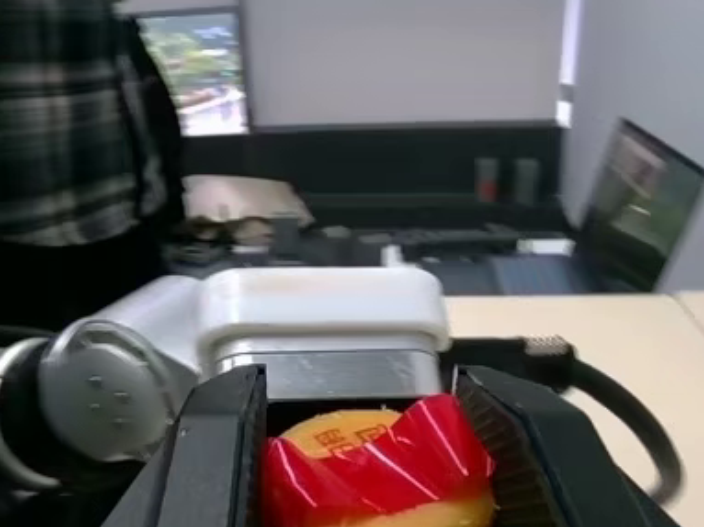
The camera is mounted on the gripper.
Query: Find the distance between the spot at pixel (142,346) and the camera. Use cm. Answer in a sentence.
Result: It's about 24.1 cm away.
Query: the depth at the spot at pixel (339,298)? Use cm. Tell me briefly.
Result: Maybe 12.3 cm.
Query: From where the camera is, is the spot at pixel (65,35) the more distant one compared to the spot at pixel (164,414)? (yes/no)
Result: yes
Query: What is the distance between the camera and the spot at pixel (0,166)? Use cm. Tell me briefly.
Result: Maybe 61.4 cm.
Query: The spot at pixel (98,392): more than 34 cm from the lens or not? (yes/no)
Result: no
